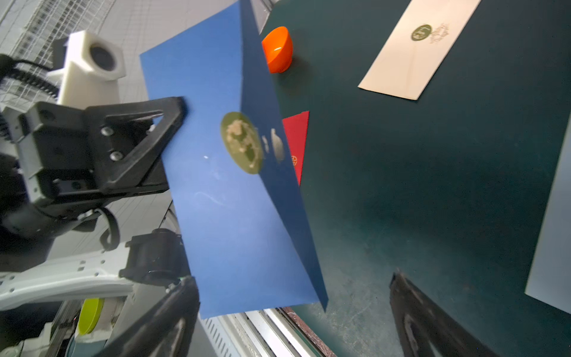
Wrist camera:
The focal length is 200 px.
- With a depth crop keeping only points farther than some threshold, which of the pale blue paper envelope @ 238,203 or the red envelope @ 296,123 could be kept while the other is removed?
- the red envelope
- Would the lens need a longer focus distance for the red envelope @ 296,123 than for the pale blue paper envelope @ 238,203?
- yes
